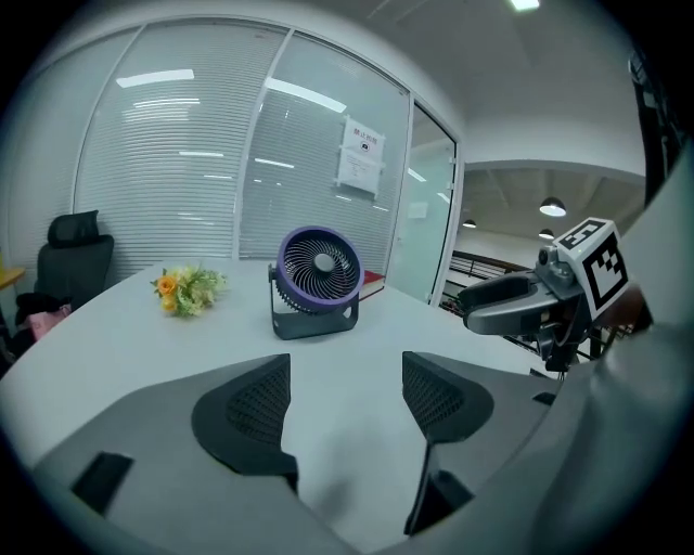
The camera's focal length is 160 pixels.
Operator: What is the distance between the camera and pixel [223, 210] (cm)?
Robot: 67 centimeters.
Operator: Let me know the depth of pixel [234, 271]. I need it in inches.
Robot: 23 inches.
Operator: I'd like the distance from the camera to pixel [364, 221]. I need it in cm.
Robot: 114 centimeters.
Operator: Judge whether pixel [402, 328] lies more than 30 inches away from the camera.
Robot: No.
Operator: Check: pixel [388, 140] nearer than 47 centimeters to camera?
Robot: No.
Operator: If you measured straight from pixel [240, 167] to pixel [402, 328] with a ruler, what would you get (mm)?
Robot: 994 millimeters.
